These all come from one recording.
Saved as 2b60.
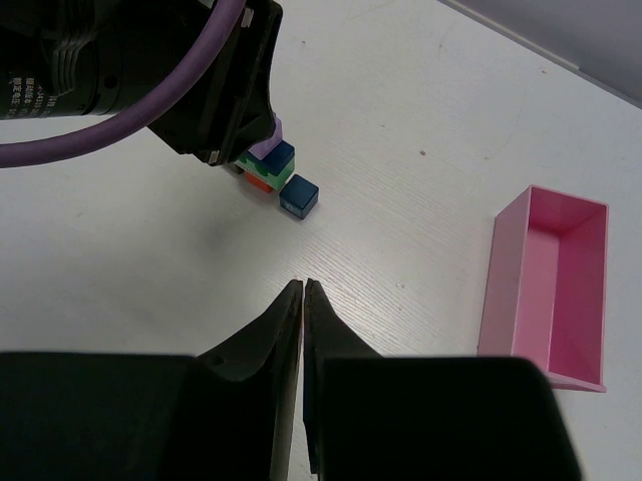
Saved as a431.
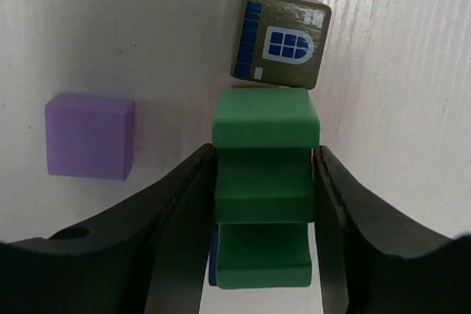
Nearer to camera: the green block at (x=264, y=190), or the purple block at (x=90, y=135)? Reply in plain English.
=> Comparing the green block at (x=264, y=190) with the purple block at (x=90, y=135), the nearer to the camera is the green block.
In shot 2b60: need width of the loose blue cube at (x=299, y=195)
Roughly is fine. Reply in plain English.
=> A gripper closing on the loose blue cube at (x=299, y=195) needs an opening of about 4cm.
